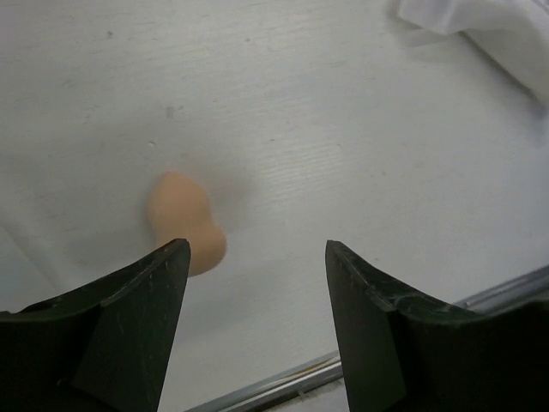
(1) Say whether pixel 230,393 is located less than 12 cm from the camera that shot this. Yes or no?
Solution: no
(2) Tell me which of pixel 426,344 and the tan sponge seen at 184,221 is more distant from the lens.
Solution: the tan sponge seen at 184,221
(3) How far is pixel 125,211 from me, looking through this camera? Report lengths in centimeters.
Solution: 19.1 cm
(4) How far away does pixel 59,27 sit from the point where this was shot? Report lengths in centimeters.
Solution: 15.6 cm
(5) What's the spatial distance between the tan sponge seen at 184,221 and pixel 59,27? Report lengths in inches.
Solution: 4.3 in
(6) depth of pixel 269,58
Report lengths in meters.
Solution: 0.188 m
